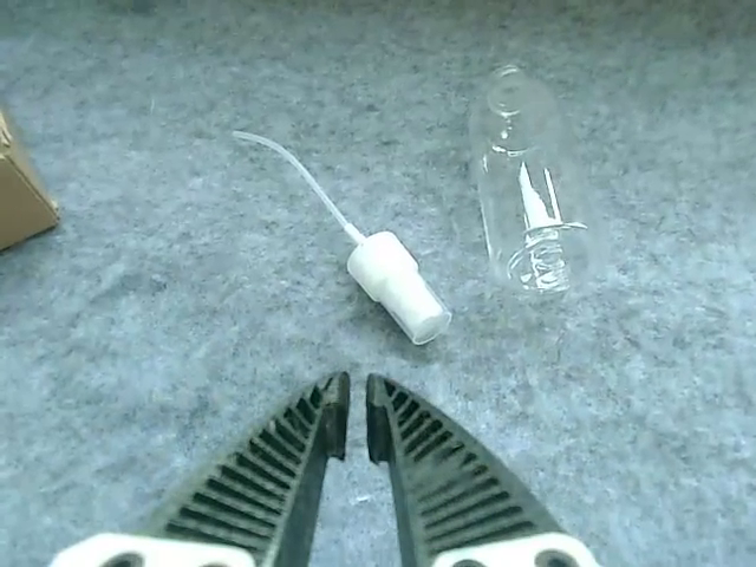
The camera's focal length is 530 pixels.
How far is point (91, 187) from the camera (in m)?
0.248
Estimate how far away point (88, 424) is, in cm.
18.5
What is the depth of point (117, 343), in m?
0.202
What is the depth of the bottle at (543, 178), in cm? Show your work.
True size ≈ 4.8 cm
Opposite edges: (479, 191), (580, 171)
Size in the image = sqrt((580 - 479)^2 + (191 - 171)^2) = 103 px
Depth = focal length * true size / size in the image = 530 * 4.8 / 103 = 24.7 cm
